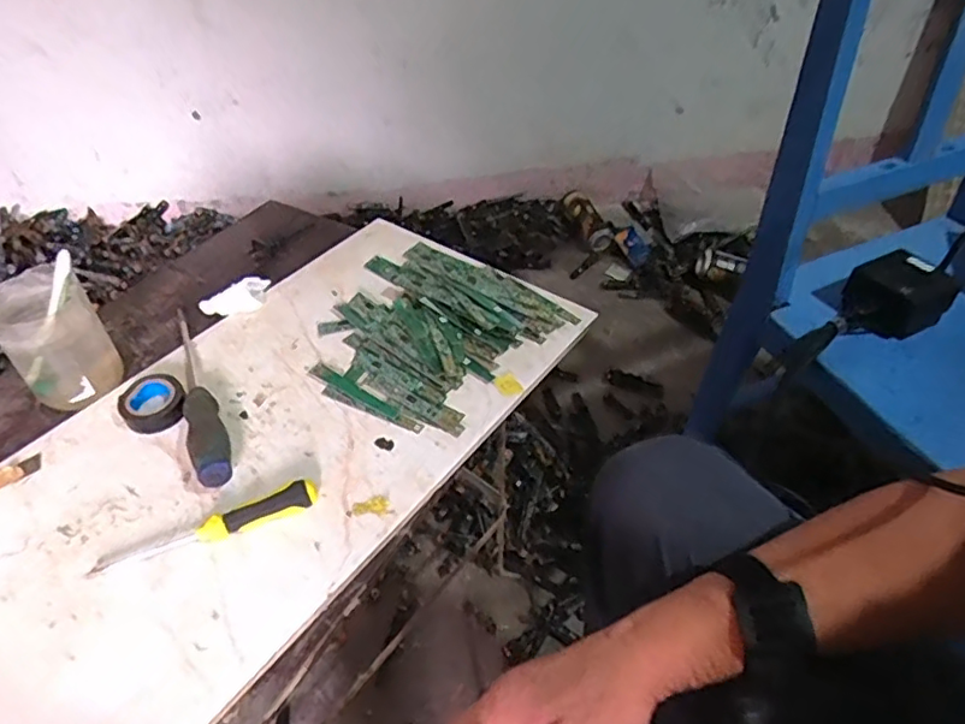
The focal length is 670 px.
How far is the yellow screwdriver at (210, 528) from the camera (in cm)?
48.7
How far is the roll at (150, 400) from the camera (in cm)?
57.1
